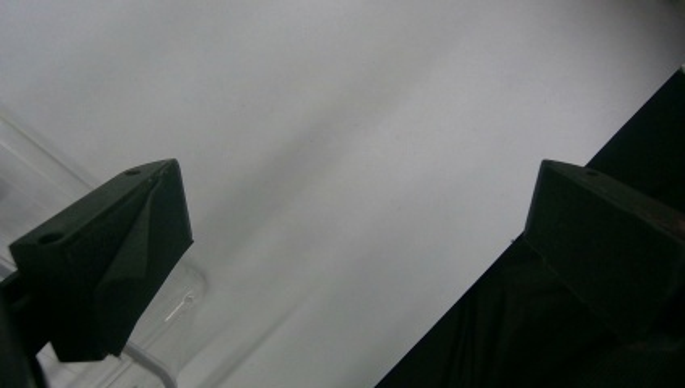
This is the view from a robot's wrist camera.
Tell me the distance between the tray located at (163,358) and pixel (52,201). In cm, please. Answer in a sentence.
That's roughly 9.0 centimeters.

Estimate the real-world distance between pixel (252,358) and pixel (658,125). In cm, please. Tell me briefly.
Straight line: 34.9 centimeters.

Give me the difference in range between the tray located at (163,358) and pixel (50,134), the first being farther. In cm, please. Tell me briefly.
Close to 2.8 centimeters.

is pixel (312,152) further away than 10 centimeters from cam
yes

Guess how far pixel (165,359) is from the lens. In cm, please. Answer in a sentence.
Pixel (165,359) sits about 17.5 centimeters away.

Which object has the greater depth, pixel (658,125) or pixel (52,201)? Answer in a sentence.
Pixel (658,125) is the farther one.

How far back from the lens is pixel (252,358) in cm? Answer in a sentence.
It's about 18.6 centimeters away.

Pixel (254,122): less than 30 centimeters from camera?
yes

